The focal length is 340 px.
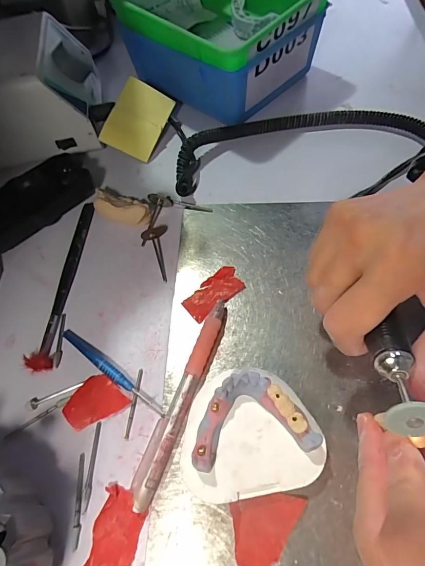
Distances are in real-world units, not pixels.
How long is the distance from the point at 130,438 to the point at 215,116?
0.996 ft

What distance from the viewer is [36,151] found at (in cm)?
33.9

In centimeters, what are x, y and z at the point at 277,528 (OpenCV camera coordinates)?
(3.5, 13.2, 18.5)

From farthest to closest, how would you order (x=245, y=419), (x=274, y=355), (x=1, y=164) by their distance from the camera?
(x=1, y=164) → (x=274, y=355) → (x=245, y=419)

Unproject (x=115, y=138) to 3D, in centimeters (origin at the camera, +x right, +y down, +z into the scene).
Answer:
(-9.2, -13.8, 32.9)

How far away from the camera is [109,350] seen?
24.8cm

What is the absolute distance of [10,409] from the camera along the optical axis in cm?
23.3

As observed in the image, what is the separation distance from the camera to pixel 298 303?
0.818ft

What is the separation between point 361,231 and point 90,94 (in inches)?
12.14

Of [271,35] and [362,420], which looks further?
[271,35]

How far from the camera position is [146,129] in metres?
0.338

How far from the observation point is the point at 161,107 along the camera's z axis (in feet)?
1.123

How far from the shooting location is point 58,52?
1.016 feet

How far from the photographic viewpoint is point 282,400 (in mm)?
191

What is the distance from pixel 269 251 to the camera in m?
0.273

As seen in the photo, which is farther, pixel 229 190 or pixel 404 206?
pixel 229 190

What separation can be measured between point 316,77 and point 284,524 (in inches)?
16.56

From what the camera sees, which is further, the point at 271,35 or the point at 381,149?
the point at 381,149

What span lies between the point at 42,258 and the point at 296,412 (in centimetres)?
23.7

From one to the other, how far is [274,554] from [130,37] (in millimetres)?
438

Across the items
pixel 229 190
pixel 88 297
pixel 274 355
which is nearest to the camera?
pixel 274 355

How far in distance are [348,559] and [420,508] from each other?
0.088m

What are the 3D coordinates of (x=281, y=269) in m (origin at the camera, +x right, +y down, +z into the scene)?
(0.053, -0.010, 0.265)
